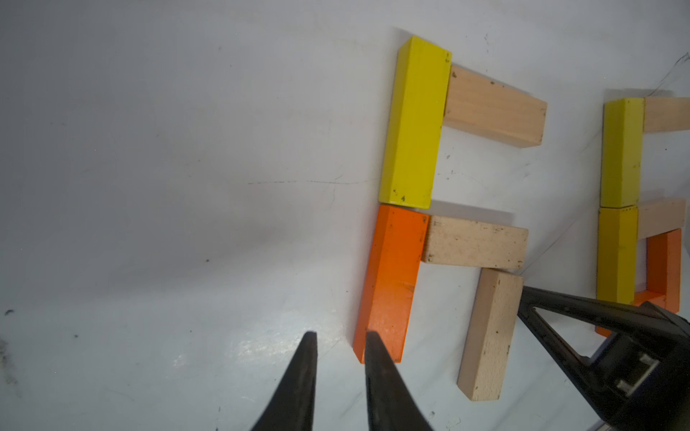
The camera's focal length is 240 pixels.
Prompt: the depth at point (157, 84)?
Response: 11.1 cm.

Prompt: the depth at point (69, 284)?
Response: 10.7 cm.

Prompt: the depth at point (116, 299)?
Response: 11.3 cm.

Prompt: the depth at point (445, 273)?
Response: 17.3 cm.

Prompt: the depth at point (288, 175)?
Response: 13.2 cm.

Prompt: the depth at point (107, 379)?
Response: 11.4 cm.

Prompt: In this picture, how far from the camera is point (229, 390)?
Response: 13.2 cm.

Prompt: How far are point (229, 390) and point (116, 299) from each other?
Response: 7.1 cm.

